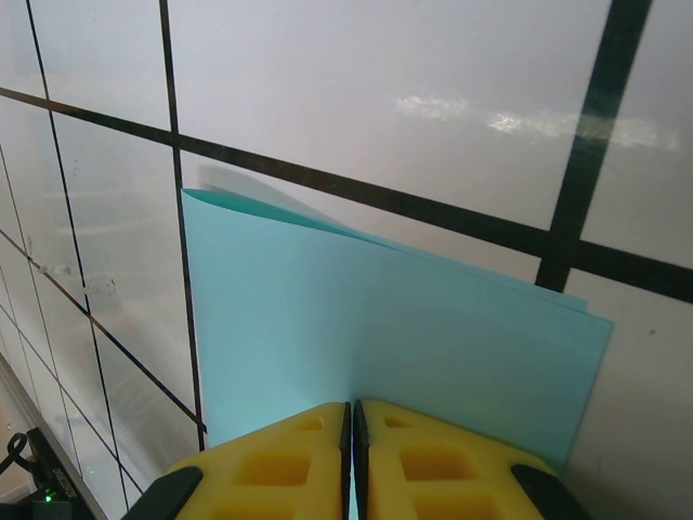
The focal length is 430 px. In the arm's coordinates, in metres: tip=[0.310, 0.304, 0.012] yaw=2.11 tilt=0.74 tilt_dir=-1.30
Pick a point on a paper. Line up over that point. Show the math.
Paper: at (379, 325)
Going straight down, the gripper lands at: (359, 419)
Offset right in the picture ~ 0.006 m
Offset up in the picture ~ 0.024 m
Picture right, in the arm's axes = (cos(yaw), sin(yaw)) = (cos(2.11), sin(2.11)) = (-0.513, 0.858)
Picture up, in the arm's axes = (-sin(yaw), cos(yaw)) = (-0.858, -0.513)
Move = offset right * picture right + offset up * picture up = 0.006 * (-0.513, 0.858) + 0.024 * (-0.858, -0.513) = (-0.024, -0.007) m
New position = tip + move = (0.310, 0.304) + (-0.024, -0.007) = (0.286, 0.297) m
Length of the move = sqrt((-0.024)**2 + (-0.007)**2) = 0.025 m
Lined up to begin with (within 0.02 m)? 0.025 >= 0.02, so no
